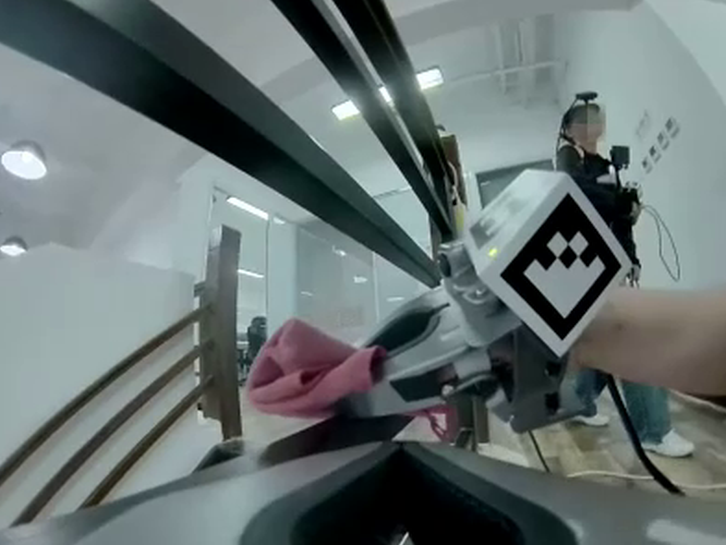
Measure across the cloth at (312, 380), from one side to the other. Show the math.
True size ≈ 5.6 cm
Edge pixels: (300, 415), (328, 335)
Size in the image = sqrt((328 - 300)^2 + (415 - 335)^2) = 85 px
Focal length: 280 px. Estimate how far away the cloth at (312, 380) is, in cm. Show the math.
Distance from the camera = focal length * true size / size in the image = 280 * 5.6 / 85 = 18.4 cm
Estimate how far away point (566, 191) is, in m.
0.12
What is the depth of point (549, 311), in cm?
13.0
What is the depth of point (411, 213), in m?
2.96
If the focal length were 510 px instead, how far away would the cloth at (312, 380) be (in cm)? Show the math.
Distance from the camera = focal length * true size / size in the image = 510 * 5.6 / 85 = 33.6 cm
